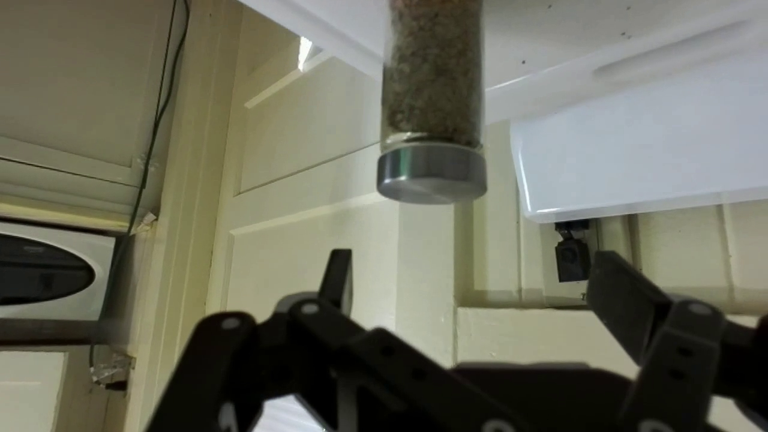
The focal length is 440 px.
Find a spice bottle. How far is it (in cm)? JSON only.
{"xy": [430, 161], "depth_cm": 15.8}
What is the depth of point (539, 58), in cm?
24.7
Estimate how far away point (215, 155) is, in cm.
129.6
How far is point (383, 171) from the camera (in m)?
0.17
